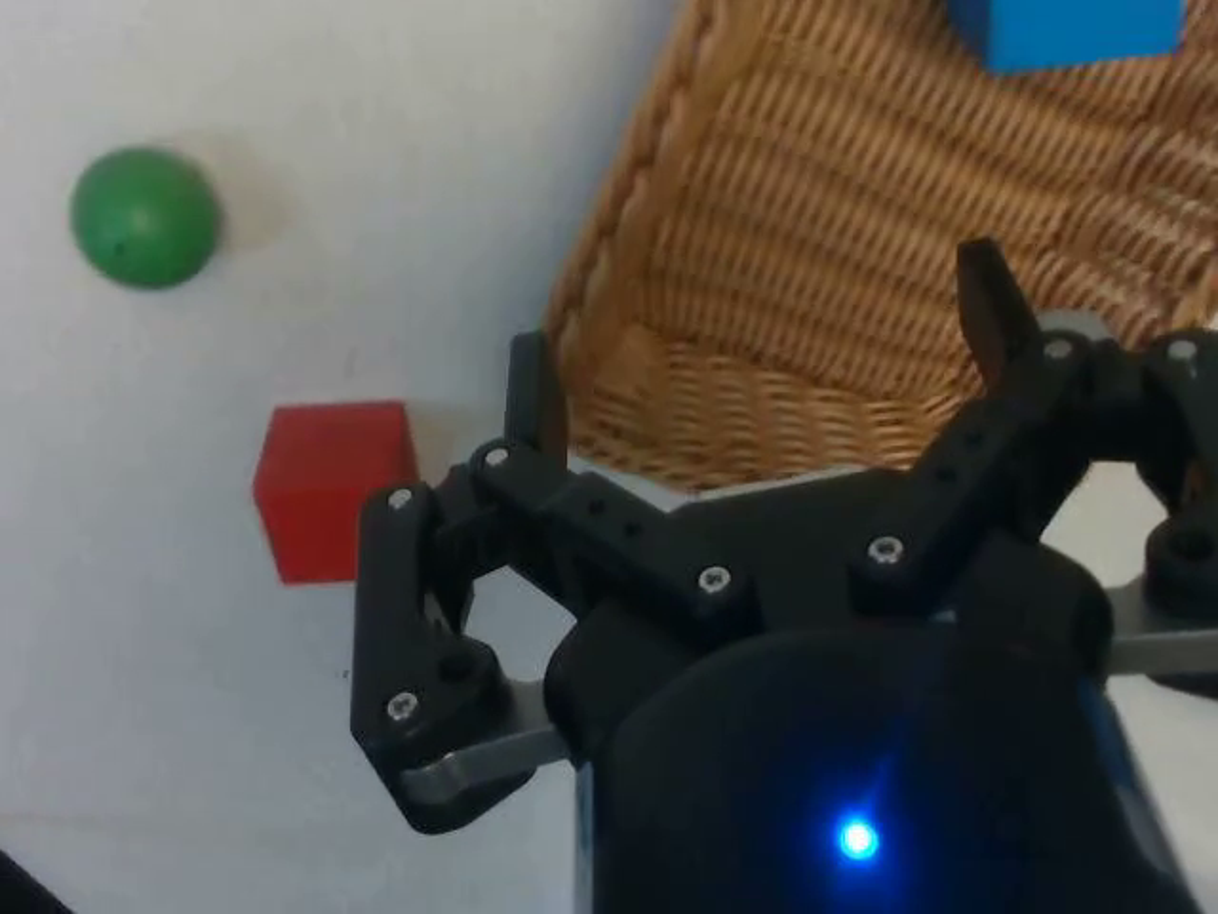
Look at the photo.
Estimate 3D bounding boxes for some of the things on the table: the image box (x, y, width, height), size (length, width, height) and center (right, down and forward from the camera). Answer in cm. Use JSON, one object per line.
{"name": "green ball", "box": [70, 149, 151, 140], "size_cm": [3.9, 3.5, 4.2], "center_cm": [-14.2, -7.9, 36.6]}
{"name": "red cube", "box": [253, 402, 164, 183], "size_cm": [5.2, 4.5, 5.1], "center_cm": [-9.7, 1.1, 43.4]}

